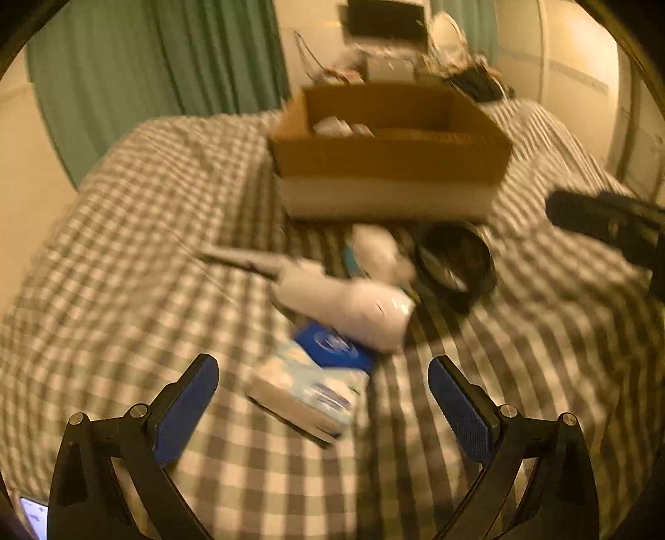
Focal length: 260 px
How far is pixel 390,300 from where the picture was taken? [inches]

5.7 in.

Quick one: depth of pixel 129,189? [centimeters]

20.7 cm.

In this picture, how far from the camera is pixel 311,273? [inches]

7.5 in.

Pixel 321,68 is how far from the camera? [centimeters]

155.8 cm.

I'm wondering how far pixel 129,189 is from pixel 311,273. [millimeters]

227 mm.

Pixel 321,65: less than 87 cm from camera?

Nope.

